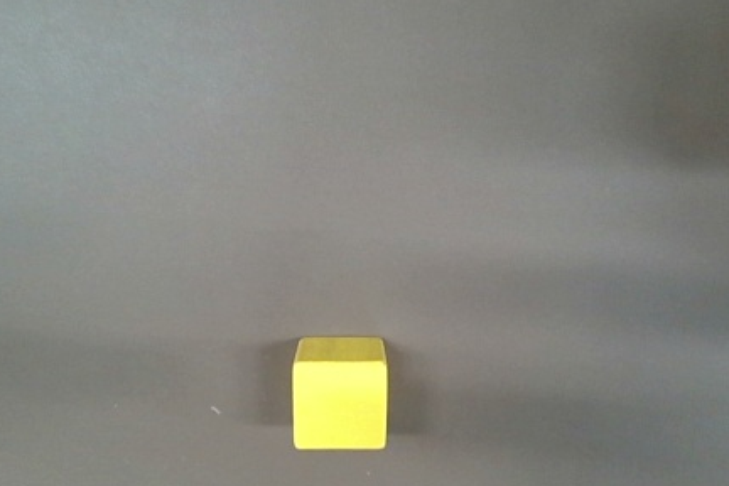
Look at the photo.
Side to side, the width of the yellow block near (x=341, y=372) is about 0.050 meters.
